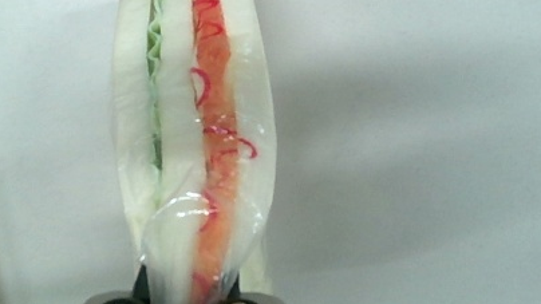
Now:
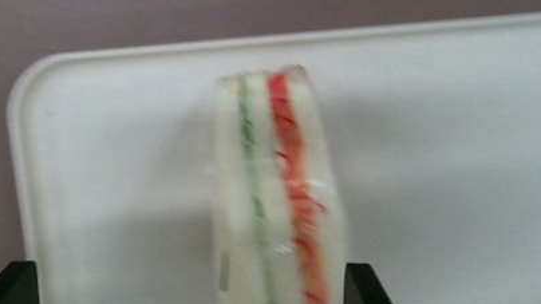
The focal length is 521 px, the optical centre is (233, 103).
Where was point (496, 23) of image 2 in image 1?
out of view
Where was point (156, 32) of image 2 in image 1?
out of view
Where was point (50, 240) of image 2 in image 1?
out of view
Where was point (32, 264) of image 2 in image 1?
on the gripper
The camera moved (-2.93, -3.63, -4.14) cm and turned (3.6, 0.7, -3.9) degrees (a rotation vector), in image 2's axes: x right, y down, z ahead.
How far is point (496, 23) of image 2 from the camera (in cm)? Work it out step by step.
In image 1: out of view, so can't triangulate
Estimated depth ≈ 29.1 cm
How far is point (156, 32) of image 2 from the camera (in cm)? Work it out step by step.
In image 1: out of view, so can't triangulate
Estimated depth ≈ 28.4 cm
